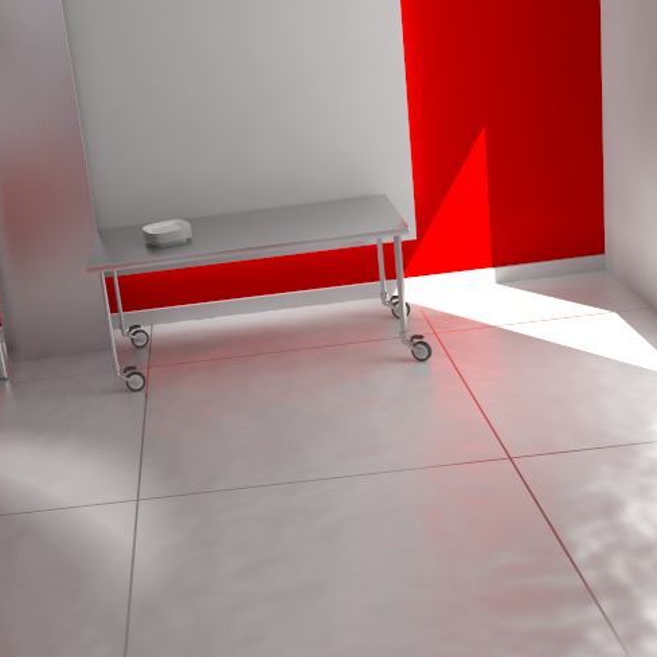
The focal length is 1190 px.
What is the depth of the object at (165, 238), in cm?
598.8
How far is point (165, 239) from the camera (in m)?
5.982
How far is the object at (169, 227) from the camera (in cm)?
597.6
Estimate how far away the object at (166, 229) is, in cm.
597.9
